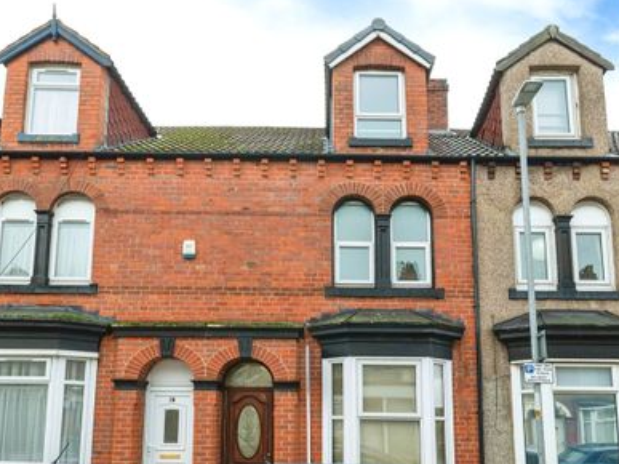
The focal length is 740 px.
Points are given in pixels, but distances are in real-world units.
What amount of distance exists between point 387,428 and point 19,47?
10.0 meters

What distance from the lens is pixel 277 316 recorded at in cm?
1321

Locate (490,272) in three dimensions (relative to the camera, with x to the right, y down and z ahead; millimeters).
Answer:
(3303, 745, 13366)

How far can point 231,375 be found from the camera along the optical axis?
13.3m

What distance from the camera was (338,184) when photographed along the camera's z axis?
13812 mm

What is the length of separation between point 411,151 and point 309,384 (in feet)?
15.8

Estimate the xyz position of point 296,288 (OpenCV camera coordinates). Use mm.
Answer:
(-227, 1026, 13341)

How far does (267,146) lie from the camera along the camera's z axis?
1519cm

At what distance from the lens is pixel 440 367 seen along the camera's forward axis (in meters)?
12.7

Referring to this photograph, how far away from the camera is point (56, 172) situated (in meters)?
13.9

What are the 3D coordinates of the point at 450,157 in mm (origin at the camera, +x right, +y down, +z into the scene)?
(2635, -1391, 13713)

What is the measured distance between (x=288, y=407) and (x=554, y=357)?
15.2ft

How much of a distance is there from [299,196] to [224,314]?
102 inches

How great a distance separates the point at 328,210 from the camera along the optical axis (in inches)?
538

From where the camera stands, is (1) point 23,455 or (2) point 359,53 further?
(2) point 359,53

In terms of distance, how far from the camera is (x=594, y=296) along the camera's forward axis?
13.2 m

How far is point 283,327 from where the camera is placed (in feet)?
42.2

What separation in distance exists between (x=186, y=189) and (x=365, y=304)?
13.0 feet

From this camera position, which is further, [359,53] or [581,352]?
[359,53]

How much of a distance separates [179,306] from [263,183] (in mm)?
2734
